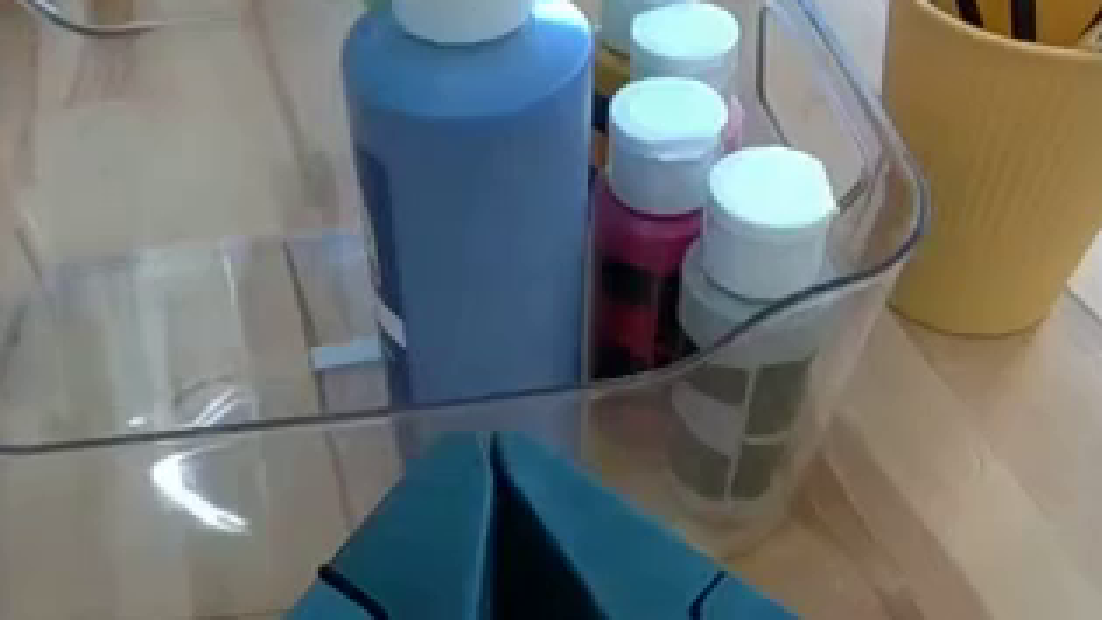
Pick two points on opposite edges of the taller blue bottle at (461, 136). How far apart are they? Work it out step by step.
Physical size: about 4.5 cm
Opposite edges: (355, 136), (585, 136)
Size in the image = 585 - 355 = 230 px
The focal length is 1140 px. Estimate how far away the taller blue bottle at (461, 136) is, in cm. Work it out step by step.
Distance = focal length * physical size / size in the image = 1140 * 4.5 / 230 = 22.3 cm
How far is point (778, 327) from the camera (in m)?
0.227
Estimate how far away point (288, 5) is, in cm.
51.5
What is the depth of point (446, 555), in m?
0.078
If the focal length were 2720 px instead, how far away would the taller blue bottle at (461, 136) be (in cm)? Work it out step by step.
Distance = focal length * physical size / size in the image = 2720 * 4.5 / 230 = 53.2 cm
